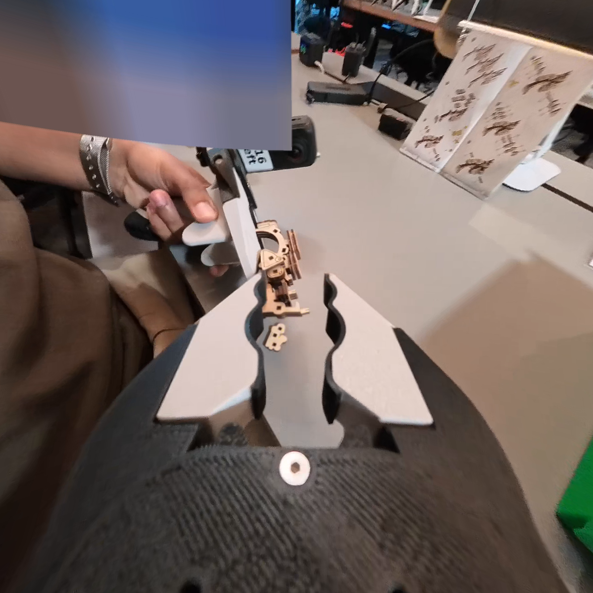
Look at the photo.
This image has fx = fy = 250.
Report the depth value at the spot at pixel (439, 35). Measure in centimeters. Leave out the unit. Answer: 40.7
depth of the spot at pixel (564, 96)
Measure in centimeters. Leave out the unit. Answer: 30.6
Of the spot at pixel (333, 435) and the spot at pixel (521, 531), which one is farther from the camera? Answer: spot at pixel (333, 435)
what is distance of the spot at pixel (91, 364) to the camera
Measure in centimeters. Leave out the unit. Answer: 19.2
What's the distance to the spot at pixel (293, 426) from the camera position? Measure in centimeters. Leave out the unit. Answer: 18.4
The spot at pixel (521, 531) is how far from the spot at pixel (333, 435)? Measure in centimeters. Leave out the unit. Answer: 15.1
